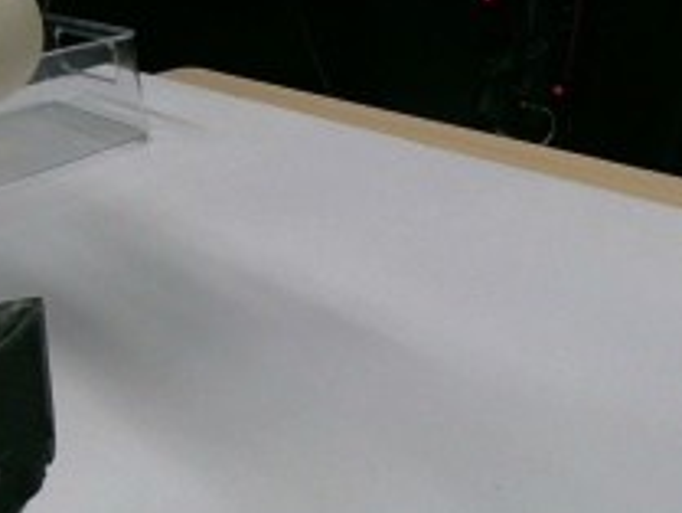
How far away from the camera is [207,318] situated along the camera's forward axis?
318mm

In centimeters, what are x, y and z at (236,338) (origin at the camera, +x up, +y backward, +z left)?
(-3.5, -30.4, 4.5)

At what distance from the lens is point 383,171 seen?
457 mm

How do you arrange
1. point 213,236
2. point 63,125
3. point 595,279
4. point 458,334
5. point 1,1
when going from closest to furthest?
point 1,1, point 458,334, point 595,279, point 213,236, point 63,125

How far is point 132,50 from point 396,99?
1.113 metres

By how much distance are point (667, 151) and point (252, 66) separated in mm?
860

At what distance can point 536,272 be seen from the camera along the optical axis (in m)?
0.344

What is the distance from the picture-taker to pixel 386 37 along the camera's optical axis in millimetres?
1501

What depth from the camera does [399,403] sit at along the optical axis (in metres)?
0.265

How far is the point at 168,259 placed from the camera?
367 mm

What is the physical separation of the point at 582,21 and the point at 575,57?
3.38 inches

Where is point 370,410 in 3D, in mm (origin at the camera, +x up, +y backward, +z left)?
(-57, -263, -11)

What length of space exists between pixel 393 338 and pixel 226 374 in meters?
0.071

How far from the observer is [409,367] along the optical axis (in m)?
0.284

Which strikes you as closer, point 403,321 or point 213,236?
point 403,321

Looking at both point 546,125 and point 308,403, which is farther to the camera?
point 546,125

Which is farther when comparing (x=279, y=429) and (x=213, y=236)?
(x=213, y=236)

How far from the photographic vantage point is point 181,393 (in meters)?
0.273

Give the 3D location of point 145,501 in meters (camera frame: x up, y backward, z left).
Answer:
(-0.080, -0.228, 0.064)

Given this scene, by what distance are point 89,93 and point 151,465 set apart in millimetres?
318

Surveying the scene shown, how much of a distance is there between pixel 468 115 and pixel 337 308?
1.282m

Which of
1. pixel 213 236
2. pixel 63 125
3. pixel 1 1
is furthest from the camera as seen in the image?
pixel 63 125

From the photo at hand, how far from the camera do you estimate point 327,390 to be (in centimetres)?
27.3
